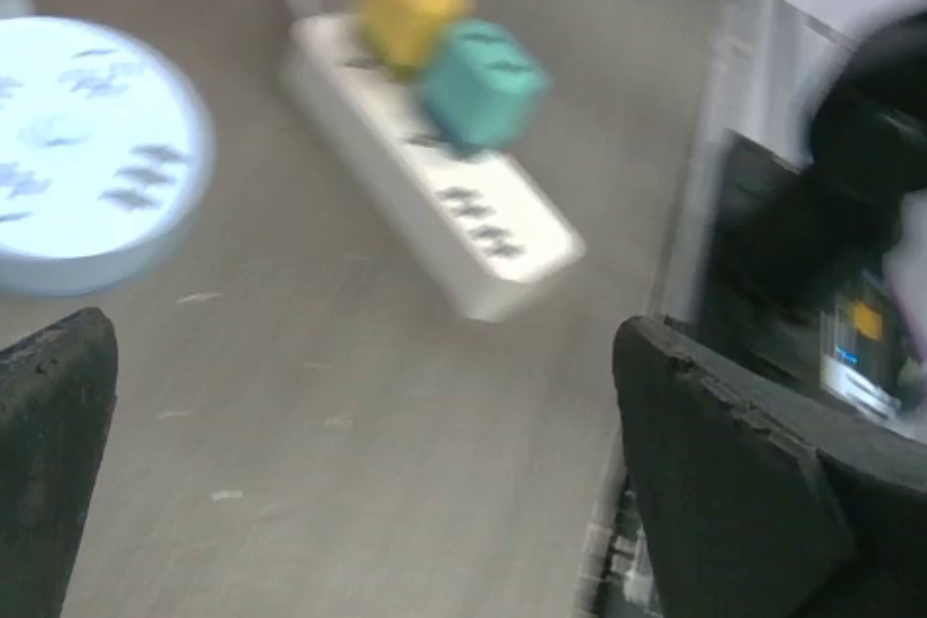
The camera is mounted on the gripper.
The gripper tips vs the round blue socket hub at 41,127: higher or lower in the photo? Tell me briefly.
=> In the photo, the gripper tips appear lower than the round blue socket hub at 41,127.
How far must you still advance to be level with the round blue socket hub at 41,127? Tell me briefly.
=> 139 millimetres ahead.
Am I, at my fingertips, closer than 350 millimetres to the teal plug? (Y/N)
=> Y.
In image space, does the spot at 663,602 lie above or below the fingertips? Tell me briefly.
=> The spot at 663,602 appears below the fingertips in the camera image.
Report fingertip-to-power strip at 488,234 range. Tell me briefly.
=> 203 millimetres from the fingertips.
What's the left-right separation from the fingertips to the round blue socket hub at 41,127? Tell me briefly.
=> Looks like 117 millimetres to the left.
